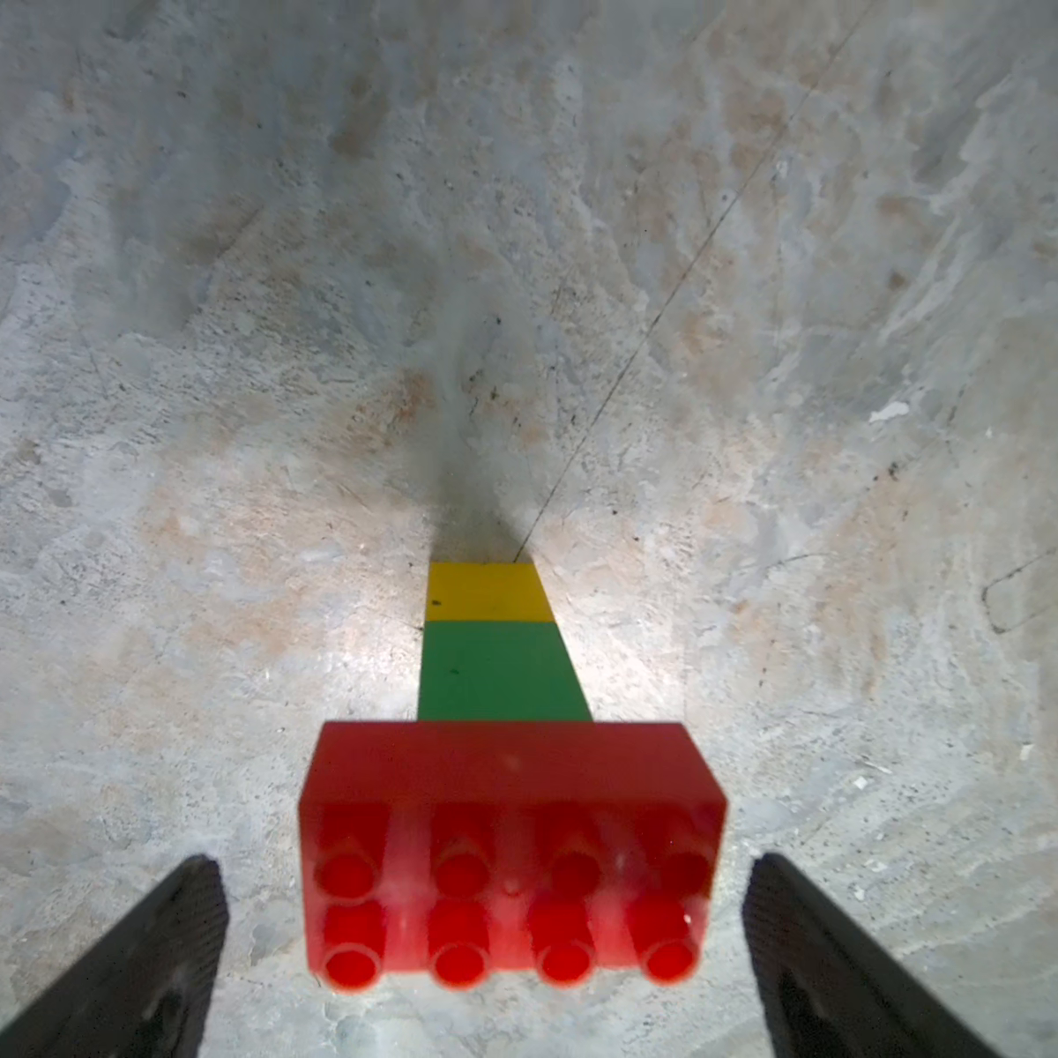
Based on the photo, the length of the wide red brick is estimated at 6.1 cm.
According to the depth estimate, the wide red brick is 8.7 cm from the camera.
